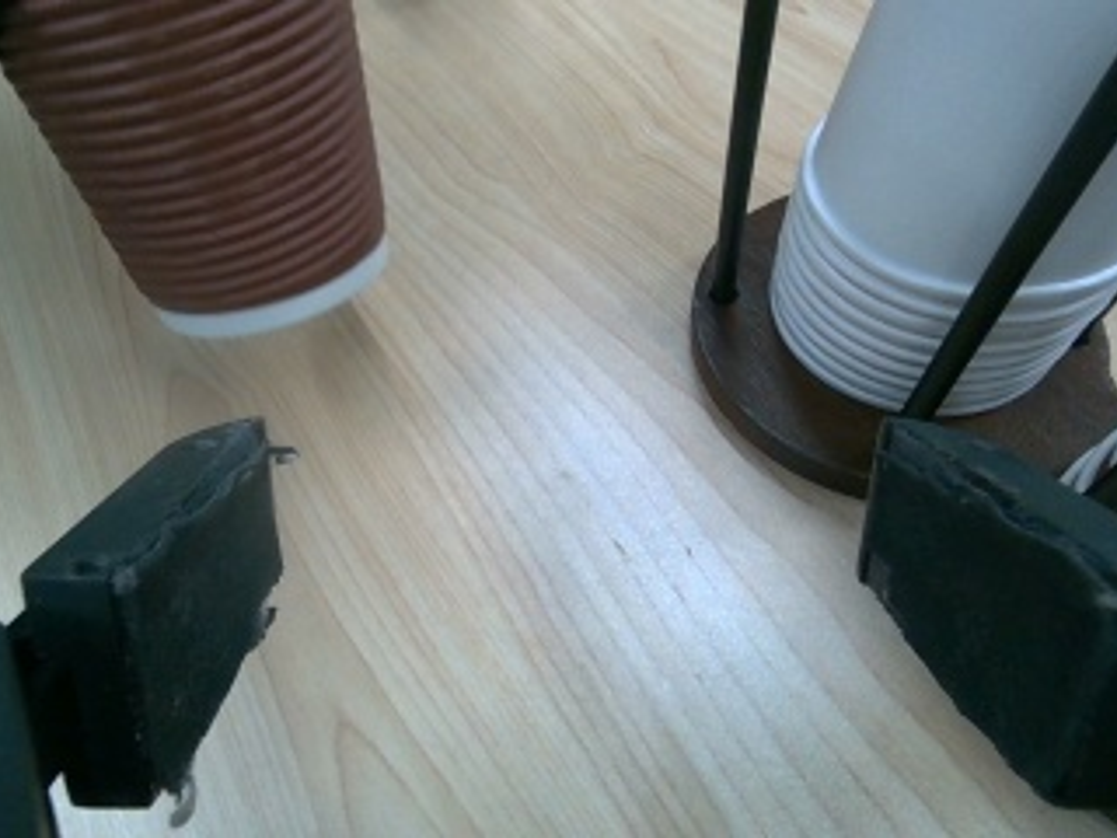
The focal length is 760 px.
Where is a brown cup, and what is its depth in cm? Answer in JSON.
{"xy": [193, 96], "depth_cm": 14.3}
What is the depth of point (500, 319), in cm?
24.1
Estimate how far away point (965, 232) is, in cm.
14.8
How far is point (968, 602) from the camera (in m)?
0.077
